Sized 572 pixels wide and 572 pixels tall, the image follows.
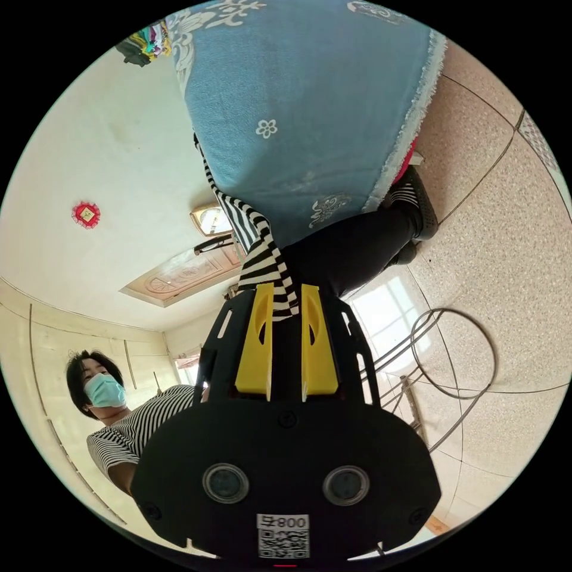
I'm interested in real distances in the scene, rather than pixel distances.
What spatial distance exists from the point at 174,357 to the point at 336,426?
3894 millimetres

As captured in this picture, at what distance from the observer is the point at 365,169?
0.633 ft

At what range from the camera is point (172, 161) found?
628mm

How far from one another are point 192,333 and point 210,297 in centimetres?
112.0

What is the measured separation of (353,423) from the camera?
0.137ft

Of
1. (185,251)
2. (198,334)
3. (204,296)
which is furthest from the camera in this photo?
(198,334)

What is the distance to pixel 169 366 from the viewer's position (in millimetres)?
2747

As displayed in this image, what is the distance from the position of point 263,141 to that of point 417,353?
829 mm

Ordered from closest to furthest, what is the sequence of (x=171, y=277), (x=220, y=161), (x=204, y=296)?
(x=220, y=161)
(x=171, y=277)
(x=204, y=296)

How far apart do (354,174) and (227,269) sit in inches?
85.93

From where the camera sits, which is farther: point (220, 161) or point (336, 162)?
point (336, 162)

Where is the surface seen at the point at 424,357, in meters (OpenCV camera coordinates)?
(0.559, 0.274, 0.511)

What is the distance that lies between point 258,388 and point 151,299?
2.616 meters

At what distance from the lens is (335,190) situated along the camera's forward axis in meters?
0.222

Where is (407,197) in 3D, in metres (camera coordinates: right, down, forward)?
(0.291, -0.224, 0.304)

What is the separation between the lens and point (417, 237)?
1.049 ft

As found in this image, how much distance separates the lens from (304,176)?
0.595 feet

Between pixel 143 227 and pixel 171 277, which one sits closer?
pixel 143 227

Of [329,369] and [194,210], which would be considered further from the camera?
[194,210]

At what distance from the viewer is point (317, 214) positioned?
0.266 metres

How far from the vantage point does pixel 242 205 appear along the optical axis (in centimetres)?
18.7

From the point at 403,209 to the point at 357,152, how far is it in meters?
0.216

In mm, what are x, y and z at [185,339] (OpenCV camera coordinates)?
(-2081, 1010, 2937)
